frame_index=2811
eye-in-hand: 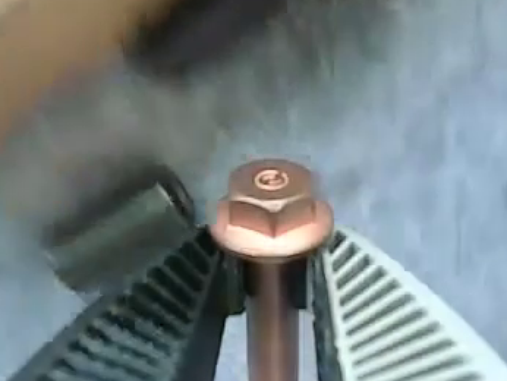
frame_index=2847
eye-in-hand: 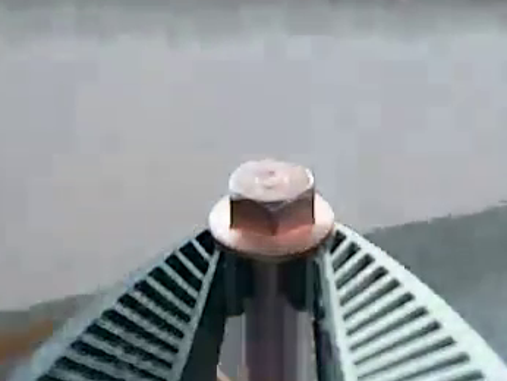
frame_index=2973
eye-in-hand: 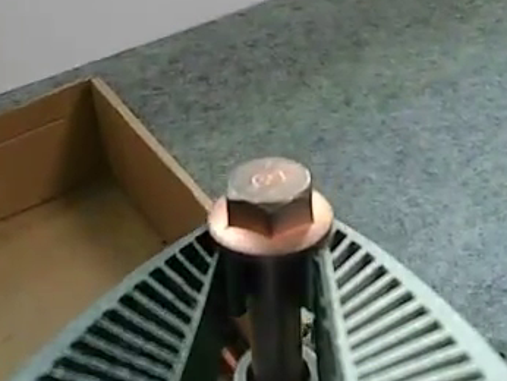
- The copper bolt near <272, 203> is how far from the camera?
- 114 mm
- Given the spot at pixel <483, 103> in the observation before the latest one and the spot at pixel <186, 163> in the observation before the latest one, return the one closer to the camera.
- the spot at pixel <186, 163> in the observation before the latest one
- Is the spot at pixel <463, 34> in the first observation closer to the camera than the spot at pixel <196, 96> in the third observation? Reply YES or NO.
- YES
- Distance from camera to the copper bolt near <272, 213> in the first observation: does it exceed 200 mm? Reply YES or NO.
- NO
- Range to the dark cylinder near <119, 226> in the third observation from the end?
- 165 mm
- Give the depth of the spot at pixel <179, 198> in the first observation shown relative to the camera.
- 171 mm
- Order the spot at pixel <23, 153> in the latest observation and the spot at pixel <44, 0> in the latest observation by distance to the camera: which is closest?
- the spot at pixel <23, 153> in the latest observation
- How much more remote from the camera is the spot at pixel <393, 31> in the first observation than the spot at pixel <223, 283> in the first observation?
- 46 mm
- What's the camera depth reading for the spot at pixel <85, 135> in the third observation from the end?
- 178 mm
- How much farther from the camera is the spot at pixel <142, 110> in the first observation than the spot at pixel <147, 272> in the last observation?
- 61 mm
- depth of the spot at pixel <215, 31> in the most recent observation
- 498 mm
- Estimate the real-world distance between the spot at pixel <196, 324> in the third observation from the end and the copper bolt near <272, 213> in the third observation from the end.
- 22 mm
